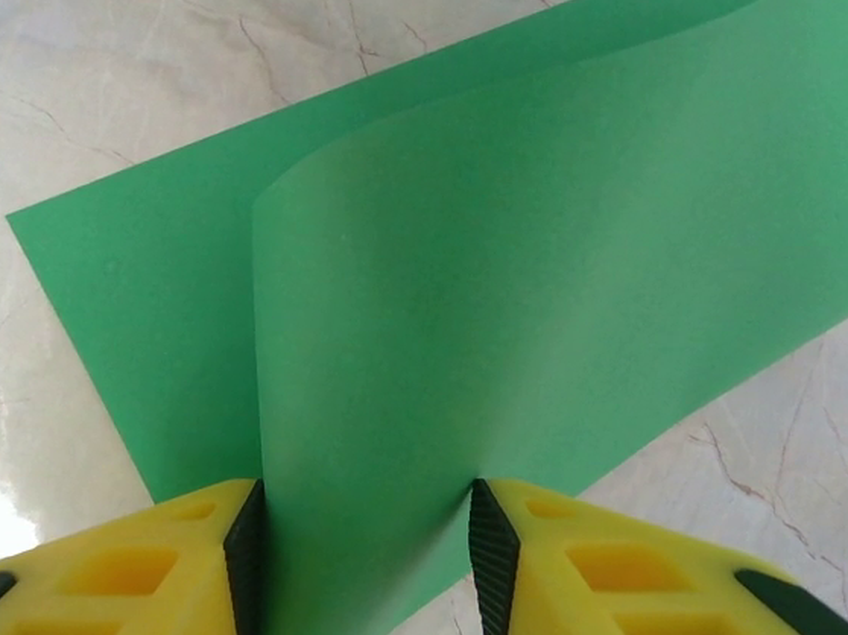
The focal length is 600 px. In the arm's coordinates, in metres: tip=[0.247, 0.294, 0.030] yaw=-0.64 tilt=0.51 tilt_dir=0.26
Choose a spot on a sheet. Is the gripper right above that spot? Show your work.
Sheet: pixel (491, 221)
Going straight down, the gripper lands at: (347, 480)
Error right in the image ≈ 0.031 m
Error up in the image ≈ 0.045 m
Image right, in the arm's axes = (cos(yaw), sin(yaw)) = (cos(-0.64), sin(-0.64)) = (0.802, -0.597)
Image up, in the arm's axes = (-sin(yaw), cos(yaw)) = (0.597, 0.802)
Move = error right × image right + error up × image up = 0.031 × (0.802, -0.597) + 0.045 × (0.597, 0.802) = (0.052, 0.018) m
Goal = tip + move = (0.247, 0.294) + (0.052, 0.018) = (0.299, 0.312) m
Length of the move = √(0.052² + 0.018²) = 0.055 m
Lined up (within 0.02 m)? 0.055 ≥ 0.02, so no
